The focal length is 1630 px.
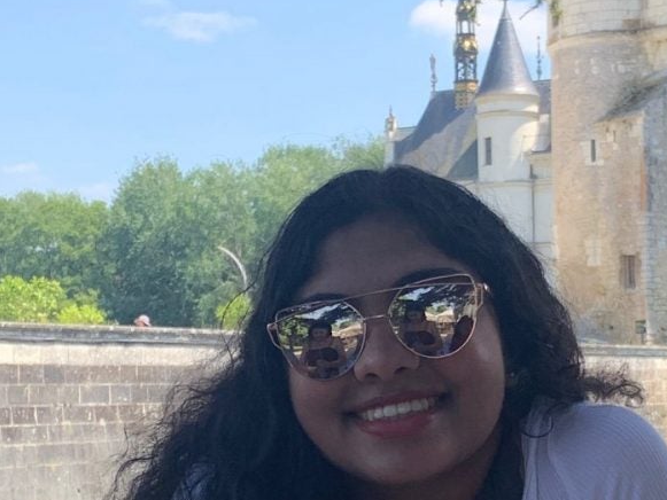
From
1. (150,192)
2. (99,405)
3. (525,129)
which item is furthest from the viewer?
(150,192)

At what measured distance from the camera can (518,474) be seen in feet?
6.13

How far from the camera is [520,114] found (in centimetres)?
3970

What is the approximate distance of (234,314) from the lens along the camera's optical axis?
10.7ft

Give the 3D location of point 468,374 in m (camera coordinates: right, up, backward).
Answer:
(0.16, -0.14, -1.87)

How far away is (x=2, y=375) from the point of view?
13.3 m

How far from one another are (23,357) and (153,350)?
1.94 m

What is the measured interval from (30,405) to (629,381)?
11.7 meters

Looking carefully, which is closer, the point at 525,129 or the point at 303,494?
the point at 303,494

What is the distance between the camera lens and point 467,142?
4947 cm

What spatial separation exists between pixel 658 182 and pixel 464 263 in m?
22.7

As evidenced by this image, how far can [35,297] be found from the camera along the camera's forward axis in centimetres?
3474

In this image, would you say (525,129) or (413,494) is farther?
(525,129)

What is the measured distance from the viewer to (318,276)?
1.99m

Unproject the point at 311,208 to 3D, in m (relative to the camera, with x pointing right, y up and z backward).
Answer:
(-0.03, 0.05, -2.03)

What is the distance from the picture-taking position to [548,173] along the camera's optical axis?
38678 mm

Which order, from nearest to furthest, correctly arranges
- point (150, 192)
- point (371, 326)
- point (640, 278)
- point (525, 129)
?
point (371, 326) < point (640, 278) < point (525, 129) < point (150, 192)

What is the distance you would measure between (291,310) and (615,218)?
23083 mm

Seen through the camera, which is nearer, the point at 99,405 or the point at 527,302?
the point at 527,302

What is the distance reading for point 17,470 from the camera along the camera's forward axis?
43.6 ft

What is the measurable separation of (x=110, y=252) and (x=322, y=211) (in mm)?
49349

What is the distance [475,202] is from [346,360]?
0.33 m

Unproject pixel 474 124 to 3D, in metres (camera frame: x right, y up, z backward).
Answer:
(4.35, 3.86, -50.05)
